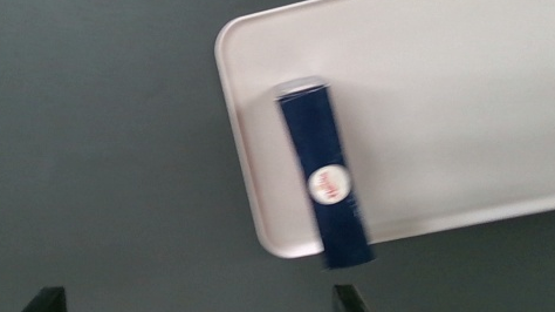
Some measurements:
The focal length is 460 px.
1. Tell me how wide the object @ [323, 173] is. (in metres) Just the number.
0.036
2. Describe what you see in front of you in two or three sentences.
A pale pinkish-white tray with rounded corners lies on a plain dark grey surface. A long dark blue object with a silvery end and a round white label with red writing lies on it, with one end sticking out over the tray's edge. The dark tips of your gripper show at the bottom of the view.
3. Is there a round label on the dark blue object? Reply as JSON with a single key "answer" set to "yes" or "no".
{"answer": "yes"}
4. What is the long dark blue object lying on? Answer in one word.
Tray
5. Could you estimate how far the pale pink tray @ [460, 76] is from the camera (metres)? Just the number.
0.436
